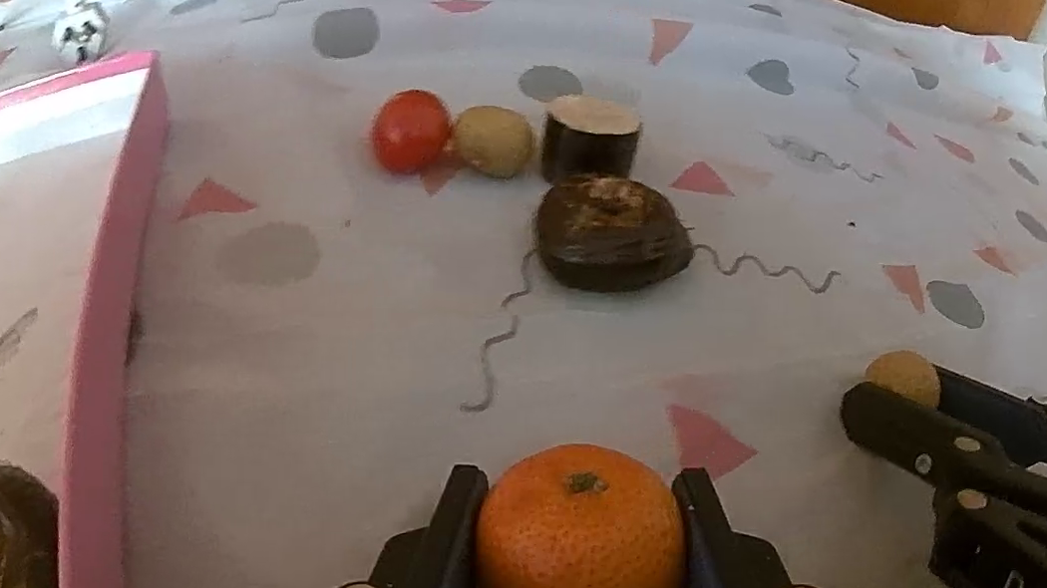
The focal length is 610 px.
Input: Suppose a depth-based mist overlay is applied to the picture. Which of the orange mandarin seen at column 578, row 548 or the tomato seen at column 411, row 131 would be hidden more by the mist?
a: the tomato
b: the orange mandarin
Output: a
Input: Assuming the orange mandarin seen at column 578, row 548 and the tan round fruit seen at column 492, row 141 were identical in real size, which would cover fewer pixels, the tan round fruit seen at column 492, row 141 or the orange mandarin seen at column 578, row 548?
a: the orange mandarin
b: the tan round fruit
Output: b
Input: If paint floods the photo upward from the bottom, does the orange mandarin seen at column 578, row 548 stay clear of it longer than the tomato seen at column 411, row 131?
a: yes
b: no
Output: b
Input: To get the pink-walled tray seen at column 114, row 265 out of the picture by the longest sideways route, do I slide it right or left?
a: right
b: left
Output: a
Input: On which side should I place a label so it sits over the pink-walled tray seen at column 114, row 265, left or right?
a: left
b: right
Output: a
